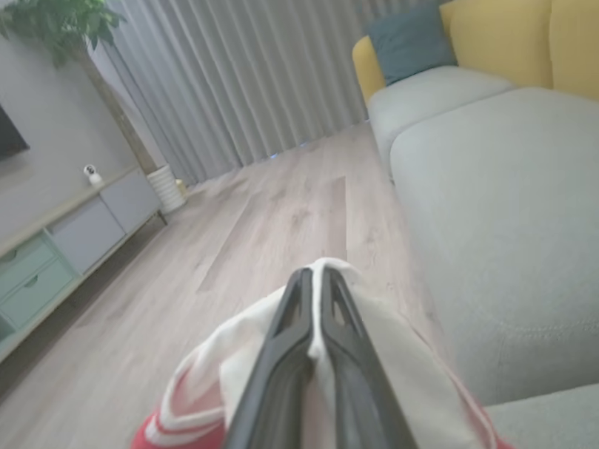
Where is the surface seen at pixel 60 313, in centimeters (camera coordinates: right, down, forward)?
(-139.2, 51.7, 209.7)

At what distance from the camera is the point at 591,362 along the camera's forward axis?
15.78 inches

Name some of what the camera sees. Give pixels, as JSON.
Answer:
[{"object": "garment", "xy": [197, 395]}]

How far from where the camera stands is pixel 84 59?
283.1 cm

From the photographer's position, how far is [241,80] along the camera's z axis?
3.428m

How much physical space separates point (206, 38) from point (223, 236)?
6.869 ft

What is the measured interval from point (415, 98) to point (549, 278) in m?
1.398

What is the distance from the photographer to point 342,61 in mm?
3263

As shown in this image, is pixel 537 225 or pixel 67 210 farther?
pixel 67 210

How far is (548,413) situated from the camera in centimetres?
31.7

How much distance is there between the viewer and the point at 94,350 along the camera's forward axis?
5.113ft

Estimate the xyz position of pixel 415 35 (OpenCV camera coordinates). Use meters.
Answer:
(0.720, -1.170, 2.264)

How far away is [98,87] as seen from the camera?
291.9 centimetres

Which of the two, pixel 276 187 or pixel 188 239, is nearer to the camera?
pixel 188 239

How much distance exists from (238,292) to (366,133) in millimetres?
1985

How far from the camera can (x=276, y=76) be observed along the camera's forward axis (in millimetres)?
3377

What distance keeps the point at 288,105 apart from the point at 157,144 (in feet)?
4.641

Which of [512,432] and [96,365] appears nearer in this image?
[512,432]
